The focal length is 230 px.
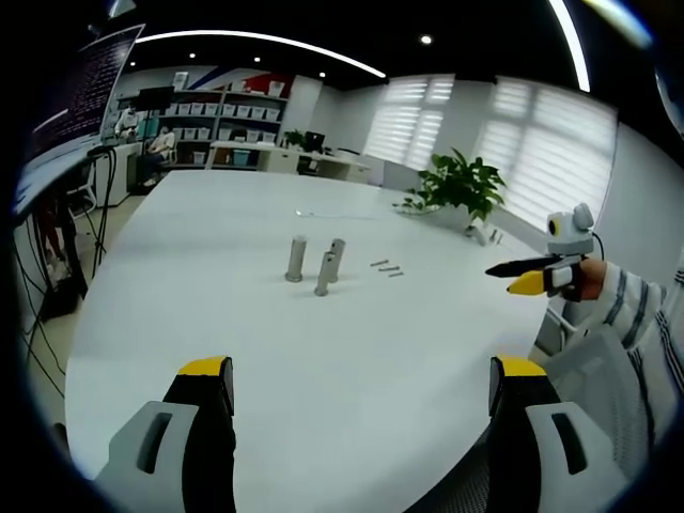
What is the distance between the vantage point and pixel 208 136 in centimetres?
345.4

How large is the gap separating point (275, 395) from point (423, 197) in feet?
2.98

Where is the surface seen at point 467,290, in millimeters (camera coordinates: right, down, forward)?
(242, 62, 454)

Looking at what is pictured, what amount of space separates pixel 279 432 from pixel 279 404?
0.03m

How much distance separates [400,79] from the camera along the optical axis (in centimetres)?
320.5

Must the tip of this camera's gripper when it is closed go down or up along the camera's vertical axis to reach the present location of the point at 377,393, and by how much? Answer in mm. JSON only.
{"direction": "down", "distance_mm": 72}

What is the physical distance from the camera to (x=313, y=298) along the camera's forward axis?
29.9 centimetres

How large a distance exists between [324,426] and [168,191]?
721 mm

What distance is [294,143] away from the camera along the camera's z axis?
2960 millimetres

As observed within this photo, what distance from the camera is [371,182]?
3829 millimetres

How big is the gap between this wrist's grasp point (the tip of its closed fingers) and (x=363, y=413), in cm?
9.9

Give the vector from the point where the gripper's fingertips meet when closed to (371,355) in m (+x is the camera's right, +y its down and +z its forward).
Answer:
(0.012, 0.047, 0.125)

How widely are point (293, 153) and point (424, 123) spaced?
203.9 centimetres

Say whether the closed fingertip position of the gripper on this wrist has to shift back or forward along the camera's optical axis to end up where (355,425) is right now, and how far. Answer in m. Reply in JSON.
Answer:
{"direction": "forward", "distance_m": 0.045}

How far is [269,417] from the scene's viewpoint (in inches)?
5.71

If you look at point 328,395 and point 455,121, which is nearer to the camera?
point 328,395

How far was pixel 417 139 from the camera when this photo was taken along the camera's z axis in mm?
3081

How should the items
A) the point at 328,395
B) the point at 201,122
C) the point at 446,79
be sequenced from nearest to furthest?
1. the point at 328,395
2. the point at 446,79
3. the point at 201,122

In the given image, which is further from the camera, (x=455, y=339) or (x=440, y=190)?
(x=440, y=190)

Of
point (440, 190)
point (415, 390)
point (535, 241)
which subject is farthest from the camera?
point (535, 241)

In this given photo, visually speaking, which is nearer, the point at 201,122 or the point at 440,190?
the point at 440,190

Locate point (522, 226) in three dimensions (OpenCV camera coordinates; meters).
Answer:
(1.784, -0.387, 1.962)

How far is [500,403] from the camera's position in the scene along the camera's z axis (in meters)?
0.07

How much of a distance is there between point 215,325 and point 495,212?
107.75 inches

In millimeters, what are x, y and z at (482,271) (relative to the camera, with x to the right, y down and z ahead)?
(367, 30, 592)

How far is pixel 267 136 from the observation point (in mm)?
4153

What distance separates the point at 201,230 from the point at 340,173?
3.22 m
